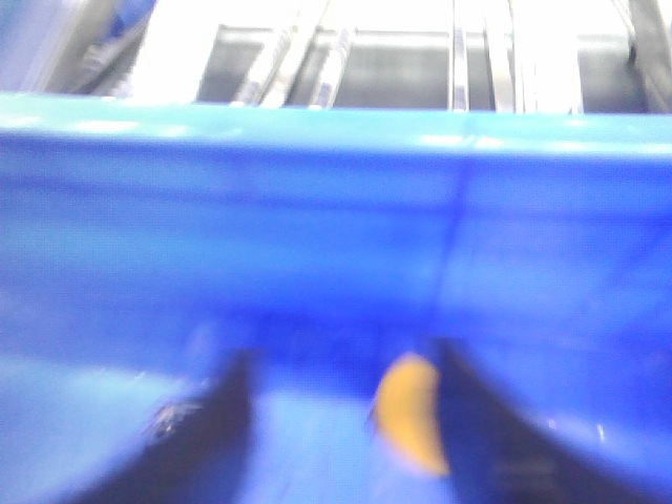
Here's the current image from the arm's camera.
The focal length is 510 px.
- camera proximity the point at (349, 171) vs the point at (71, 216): the point at (349, 171)
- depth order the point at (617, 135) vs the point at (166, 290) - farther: the point at (166, 290)
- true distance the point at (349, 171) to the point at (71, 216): 12.1 centimeters
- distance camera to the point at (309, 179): 16.3 centimeters
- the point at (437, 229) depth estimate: 18.1 centimeters
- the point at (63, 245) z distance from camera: 23.4 centimeters
